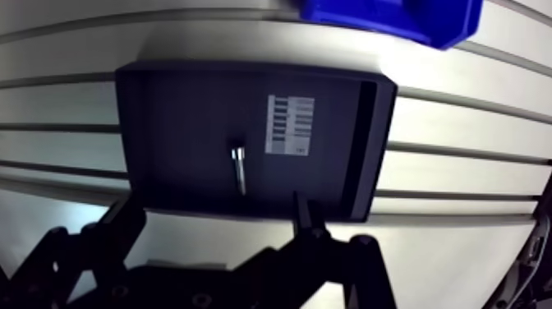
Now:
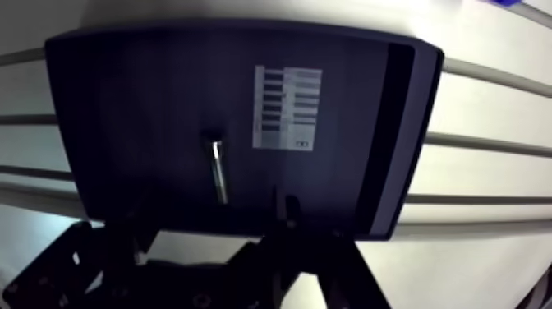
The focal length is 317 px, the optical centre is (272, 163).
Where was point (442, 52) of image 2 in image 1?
[397, 86]
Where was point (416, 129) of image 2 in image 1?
[380, 138]
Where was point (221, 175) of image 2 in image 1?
[242, 172]
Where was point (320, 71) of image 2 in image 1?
[313, 99]
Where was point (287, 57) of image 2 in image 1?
[290, 90]
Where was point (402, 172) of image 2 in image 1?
[372, 169]
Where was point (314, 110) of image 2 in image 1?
[309, 126]
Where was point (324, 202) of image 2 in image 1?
[317, 194]
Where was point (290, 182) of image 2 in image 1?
[292, 178]
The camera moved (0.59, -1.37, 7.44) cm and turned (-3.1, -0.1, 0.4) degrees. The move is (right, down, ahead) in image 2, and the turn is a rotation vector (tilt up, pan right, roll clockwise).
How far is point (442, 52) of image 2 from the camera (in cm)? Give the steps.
Match in image 1: (397, 86)
Lens distortion: too large to triangulate
Depth by eye: about 13.0 cm
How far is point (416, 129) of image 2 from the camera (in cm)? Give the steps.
Match in image 1: (380, 138)
Lens distortion: too large to triangulate
Depth by eye: about 15.5 cm
